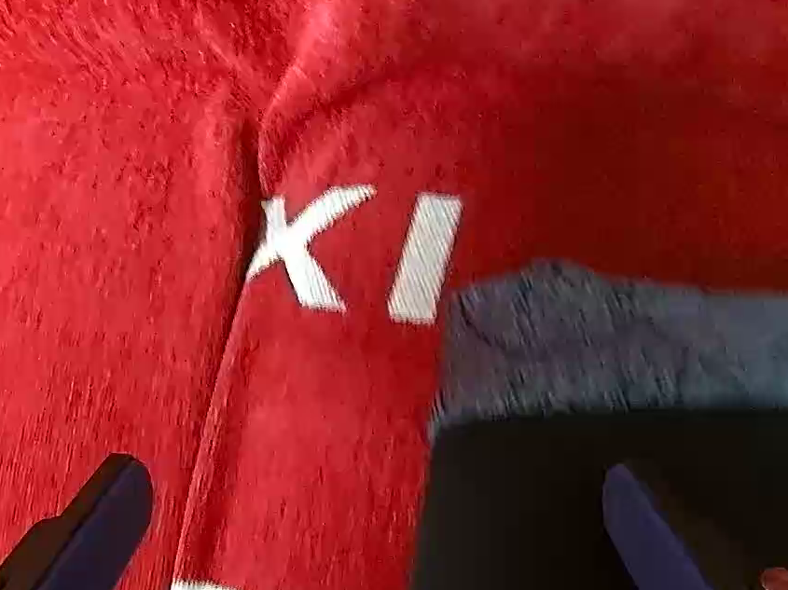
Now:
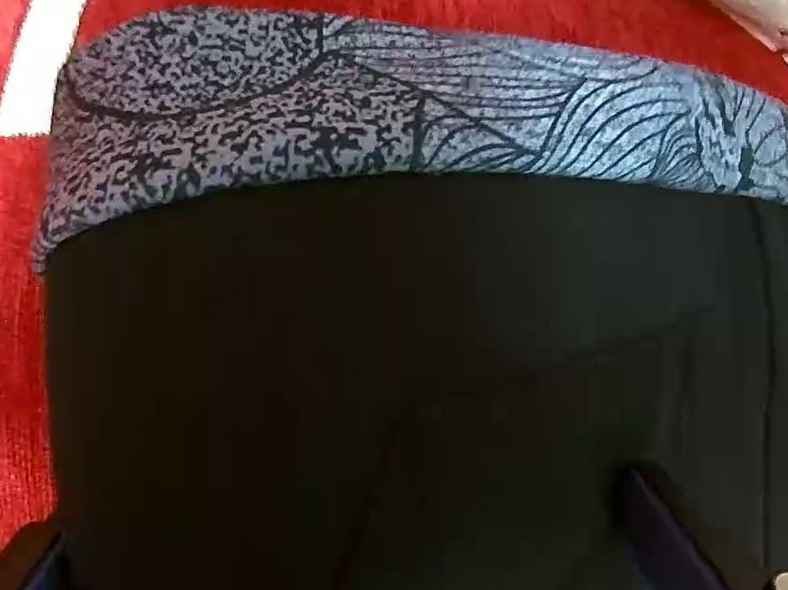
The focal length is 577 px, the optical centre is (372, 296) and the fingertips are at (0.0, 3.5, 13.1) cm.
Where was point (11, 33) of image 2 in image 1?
[399, 236]
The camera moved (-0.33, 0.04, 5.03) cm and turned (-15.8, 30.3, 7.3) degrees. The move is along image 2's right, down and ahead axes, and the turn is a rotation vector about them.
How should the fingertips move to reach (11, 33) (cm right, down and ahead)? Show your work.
Match in image 1: (399, 236)
Lens distortion: too large to triangulate
Depth: about 11.6 cm
Right of the camera: about -9.3 cm
Down from the camera: about -6.8 cm
Offset = (right, down, depth) - fingertips = (-9.3, -6.8, 11.6) - (0.0, 3.5, 13.1) = (-9.3, -10.3, -1.5) cm
Between the fingers? no
